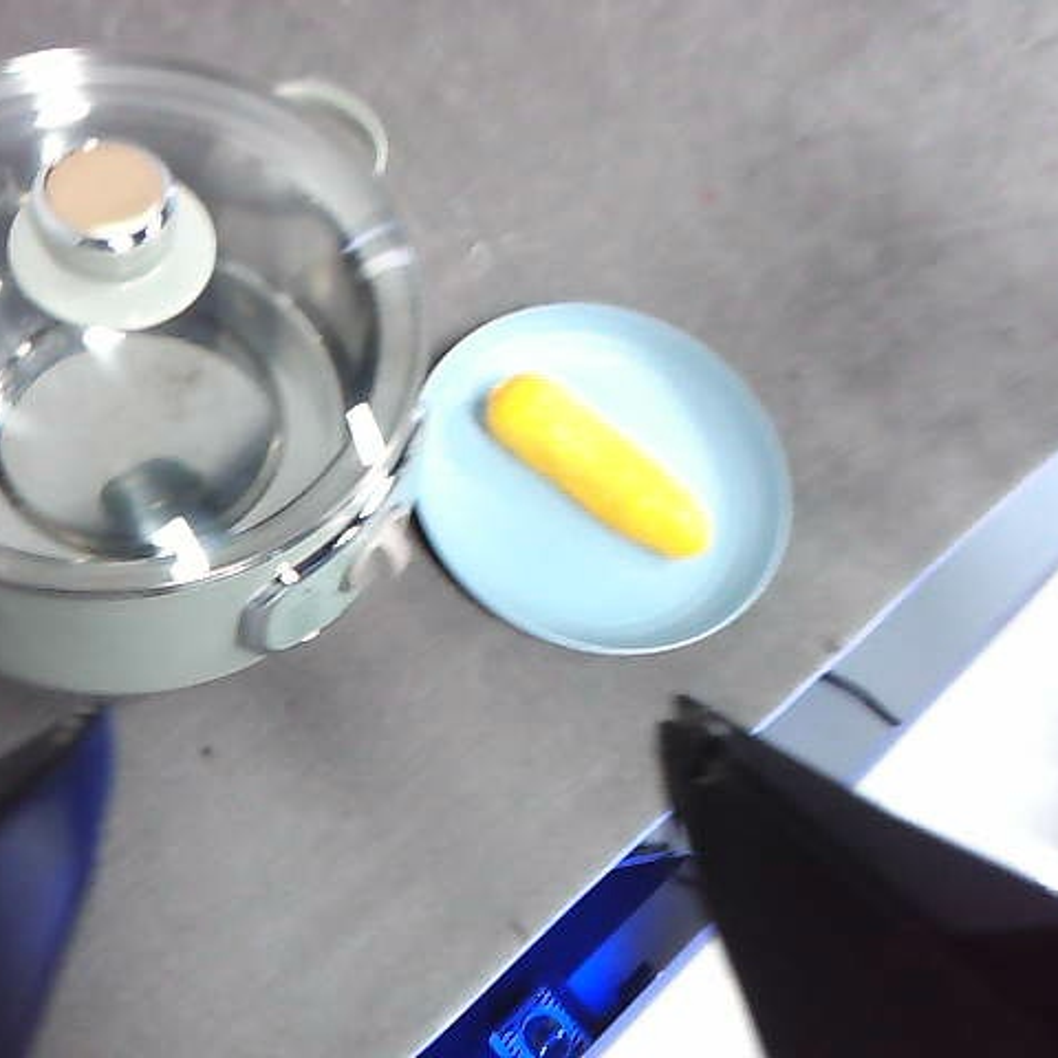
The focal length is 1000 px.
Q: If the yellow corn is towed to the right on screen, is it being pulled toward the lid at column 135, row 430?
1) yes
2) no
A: 2
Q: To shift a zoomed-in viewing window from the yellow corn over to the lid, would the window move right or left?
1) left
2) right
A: 1
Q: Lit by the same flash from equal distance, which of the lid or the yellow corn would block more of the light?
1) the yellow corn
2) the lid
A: 2
